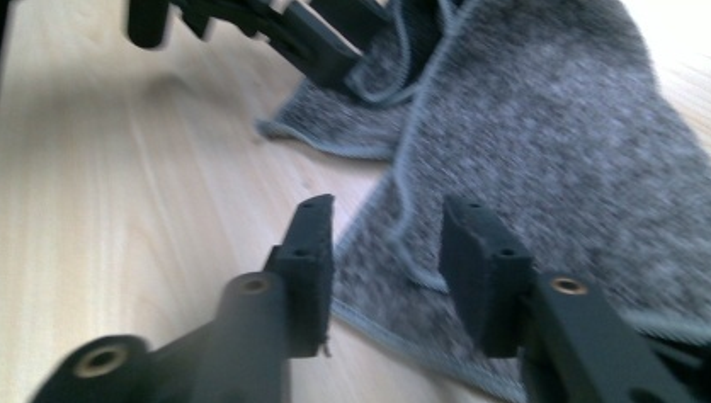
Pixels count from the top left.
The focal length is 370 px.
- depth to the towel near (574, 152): 12.1 centimeters
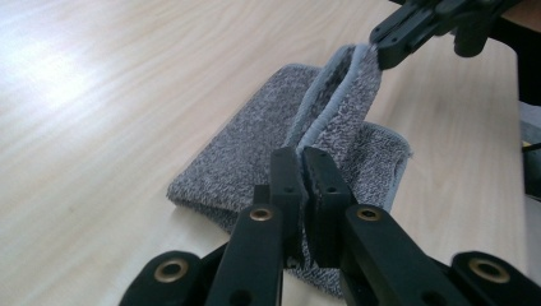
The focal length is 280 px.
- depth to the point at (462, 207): 22.9 centimeters
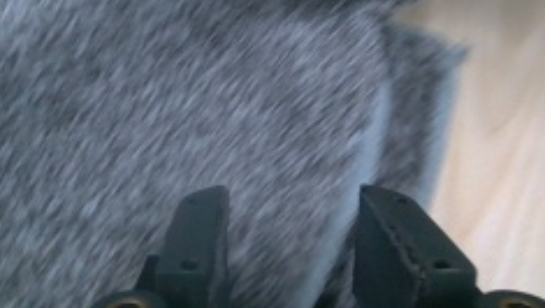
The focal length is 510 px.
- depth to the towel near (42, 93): 12.5 centimeters
